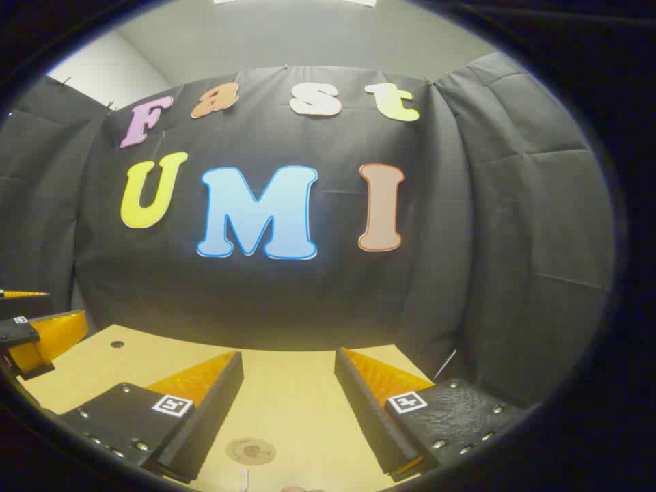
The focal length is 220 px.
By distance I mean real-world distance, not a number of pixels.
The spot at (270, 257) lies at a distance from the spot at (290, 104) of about sixty-seven centimetres.
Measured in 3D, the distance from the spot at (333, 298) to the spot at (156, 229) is sixty-five centimetres.
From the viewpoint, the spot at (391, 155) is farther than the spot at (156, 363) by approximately thirty centimetres.
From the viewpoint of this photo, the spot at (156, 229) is fifty-seven centimetres away.
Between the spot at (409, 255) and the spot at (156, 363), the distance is ninety centimetres.
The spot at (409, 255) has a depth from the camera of seventy-one centimetres.
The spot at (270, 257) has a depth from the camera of sixty-two centimetres.
